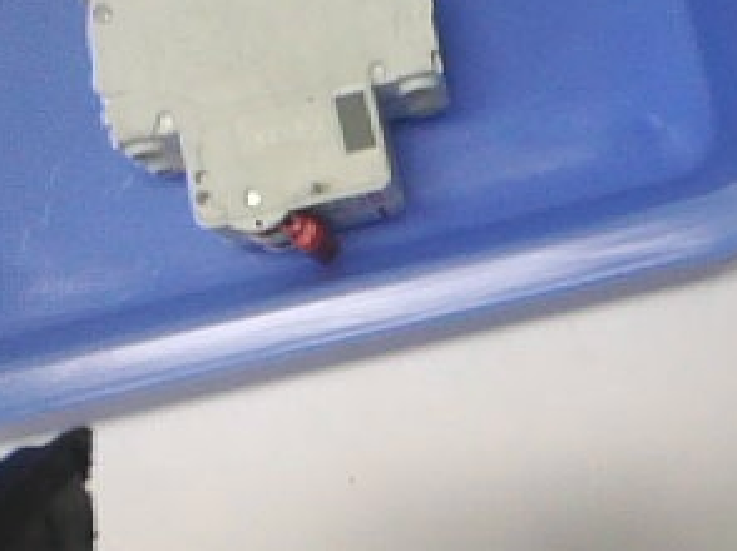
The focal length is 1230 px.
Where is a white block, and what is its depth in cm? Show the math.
Location: (264, 66)
Opposite edges: (109, 133), (438, 54)
Span in pixels = √((438 - 109)² + (133 - 54)²) = 338 px
Physical span ≈ 7.5 cm
Distance from the camera = focal length · physical span / span in pixels = 1230 · 7.5 / 338 = 27.3 cm
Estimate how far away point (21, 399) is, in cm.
27.6
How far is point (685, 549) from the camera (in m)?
0.29
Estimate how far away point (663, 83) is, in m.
0.30
